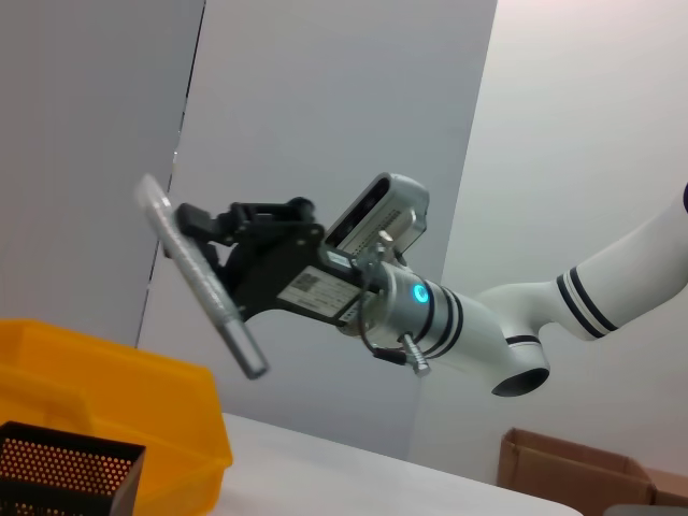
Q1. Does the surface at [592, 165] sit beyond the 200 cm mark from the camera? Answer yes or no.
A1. yes

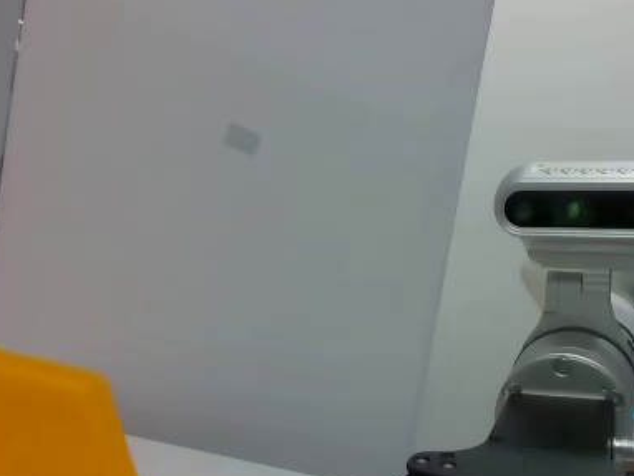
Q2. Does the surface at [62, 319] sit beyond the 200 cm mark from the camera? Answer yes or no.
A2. no

